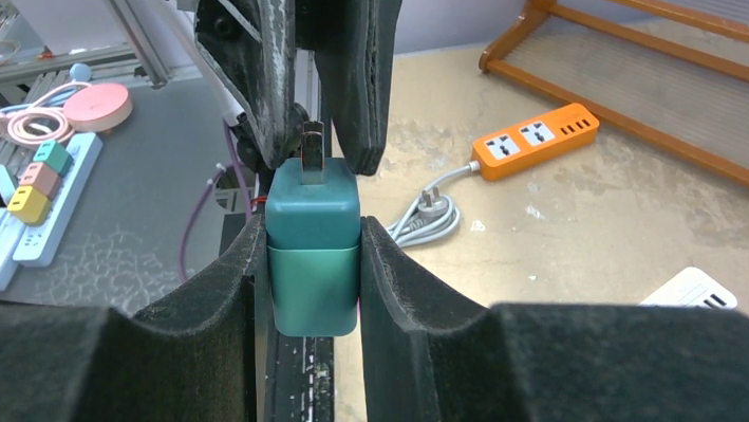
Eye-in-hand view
Query: After rotating this photo by 360 degrees, is the teal two-port plug to the left or right of the orange power strip at [522, 146]?
[A] right [B] left
Result: B
Query: If someone pokes the left side of the teal two-port plug from the camera's perspective, does it slide farther or closer with respect to the orange power strip at [522, 146]?
[A] farther [B] closer
Result: B
Query: To bring the camera into contact with one of the white power strip at [690, 290] or the teal two-port plug, which needs more travel?
[A] the teal two-port plug [B] the white power strip
Result: B
Query: Suppose a laser rangefinder on the camera measures both. Which reflection returns sooner, the teal two-port plug or the white power strip at [690, 290]?
[A] the white power strip [B] the teal two-port plug
Result: B
Query: Which way should the camera pan to push the white power strip at [690, 290] out of the frame as quickly as possible: right or left?
[A] right [B] left
Result: B
